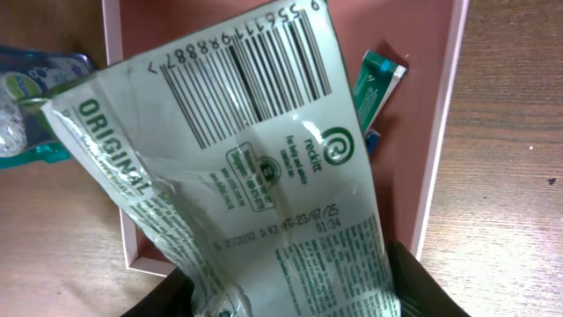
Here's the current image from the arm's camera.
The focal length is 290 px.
Query: depth of the point at (417, 295)
A rough figure will do. Say it as you would aloud.
Result: sixty-one millimetres
Query: Give the depth of the point at (18, 126) relative to the camera. A rough figure will do. Say it as you would aloud.
Result: one hundred ninety-three millimetres
Query: Quick one: the point at (28, 245) or the point at (149, 271), which is farther out from the camera?
Result: the point at (28, 245)
Query: In this picture, how far from the camera is the point at (444, 118)? A rough figure will do. Say it as you would aloud.
Result: one hundred forty-six millimetres
Query: Between the point at (234, 249) and the point at (17, 184), what's closest to the camera?
Result: the point at (234, 249)
